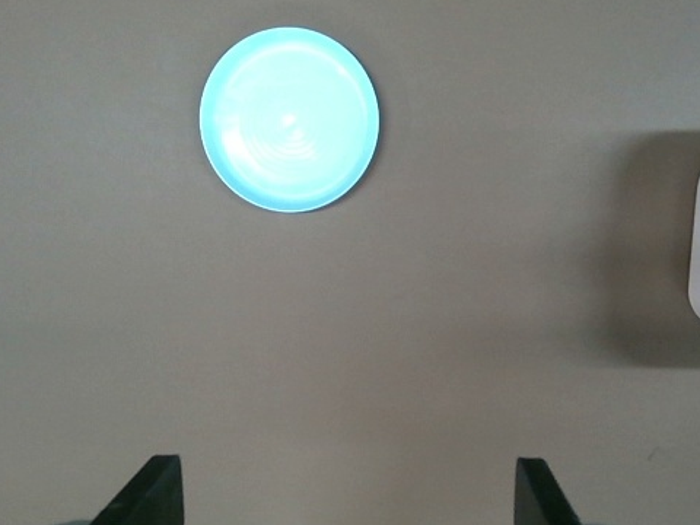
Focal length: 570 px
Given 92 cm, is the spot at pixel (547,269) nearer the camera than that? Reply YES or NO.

YES.

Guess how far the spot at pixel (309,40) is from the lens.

58 cm.

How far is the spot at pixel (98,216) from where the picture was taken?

63 cm.

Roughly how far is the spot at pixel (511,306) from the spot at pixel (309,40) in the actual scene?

35 cm.

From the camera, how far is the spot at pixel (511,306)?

61 cm.

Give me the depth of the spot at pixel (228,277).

63 cm.

